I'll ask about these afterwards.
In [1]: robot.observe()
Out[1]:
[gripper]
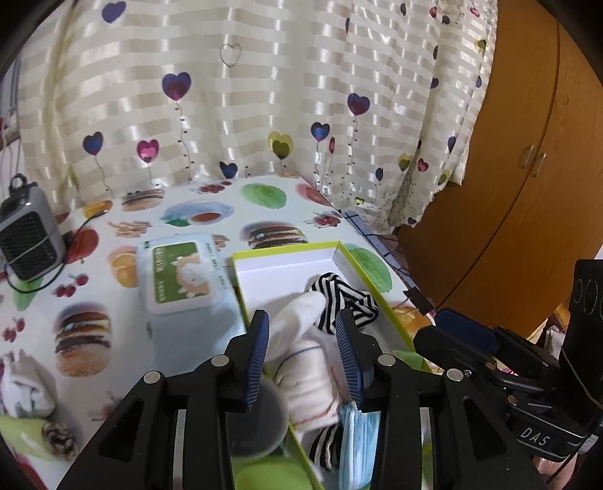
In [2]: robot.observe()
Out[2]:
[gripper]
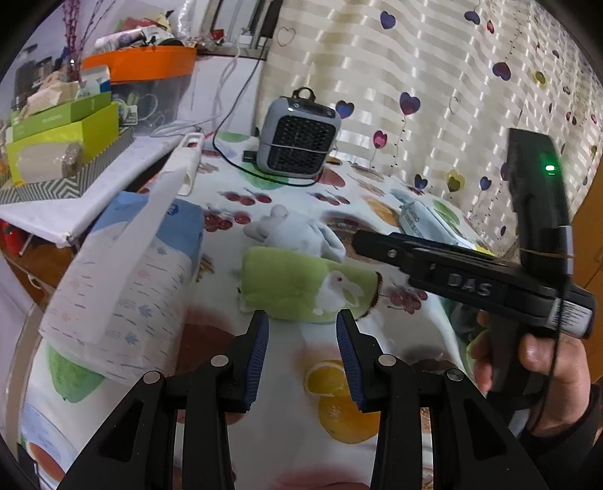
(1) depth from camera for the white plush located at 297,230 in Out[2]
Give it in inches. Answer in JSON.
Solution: {"answer_in": 8.3}
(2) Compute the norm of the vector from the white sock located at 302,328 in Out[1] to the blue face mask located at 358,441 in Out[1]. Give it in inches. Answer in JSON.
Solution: {"answer_in": 4.1}
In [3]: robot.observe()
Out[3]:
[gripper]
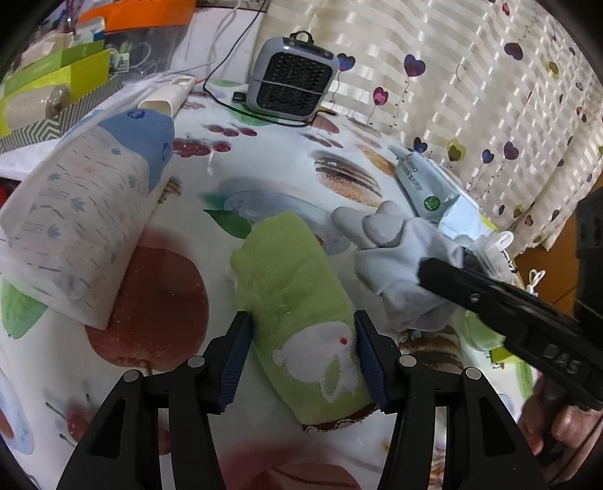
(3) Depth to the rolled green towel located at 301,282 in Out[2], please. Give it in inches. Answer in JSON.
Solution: {"answer_in": 6.8}
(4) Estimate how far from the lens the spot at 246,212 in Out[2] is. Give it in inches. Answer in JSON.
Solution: {"answer_in": 11.0}
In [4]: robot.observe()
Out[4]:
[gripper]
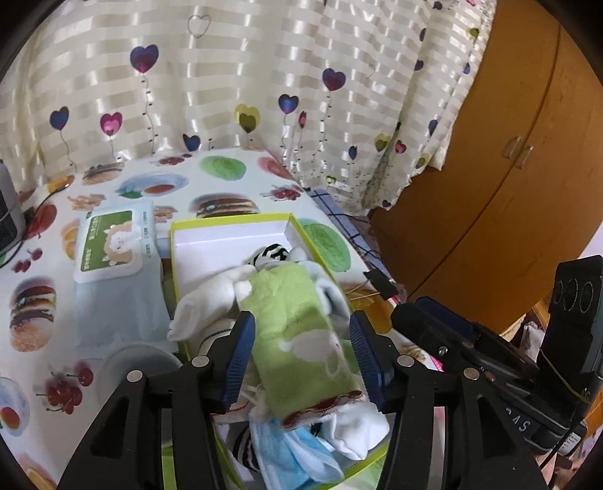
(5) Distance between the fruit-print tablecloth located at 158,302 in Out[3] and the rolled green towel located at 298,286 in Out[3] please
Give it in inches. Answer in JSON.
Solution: {"answer_in": 3.3}
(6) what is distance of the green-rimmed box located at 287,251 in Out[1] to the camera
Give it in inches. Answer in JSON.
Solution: {"answer_in": 11.7}
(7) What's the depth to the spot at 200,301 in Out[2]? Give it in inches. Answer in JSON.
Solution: {"answer_in": 7.2}
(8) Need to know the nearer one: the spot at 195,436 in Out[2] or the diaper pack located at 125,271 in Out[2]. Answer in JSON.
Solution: {"answer": "spot at 195,436 in Out[2]"}
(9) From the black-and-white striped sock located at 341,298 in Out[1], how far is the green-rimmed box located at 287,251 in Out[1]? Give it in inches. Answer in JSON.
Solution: {"answer_in": 3.7}
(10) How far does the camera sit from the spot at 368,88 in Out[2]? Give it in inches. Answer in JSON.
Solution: {"answer_in": 16.8}
